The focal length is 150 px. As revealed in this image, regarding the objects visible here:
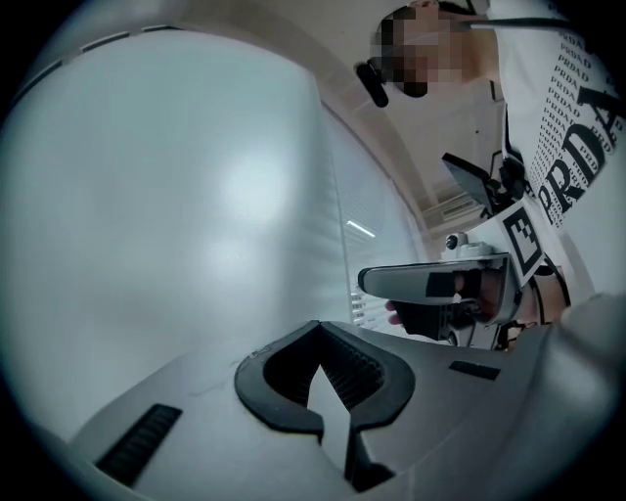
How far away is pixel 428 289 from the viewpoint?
0.310 ft

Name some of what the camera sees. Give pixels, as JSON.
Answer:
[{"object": "pane", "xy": [176, 195]}]

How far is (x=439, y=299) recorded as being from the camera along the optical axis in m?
0.088

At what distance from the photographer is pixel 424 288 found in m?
0.097

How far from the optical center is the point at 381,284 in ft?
0.396

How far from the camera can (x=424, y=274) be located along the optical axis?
97mm
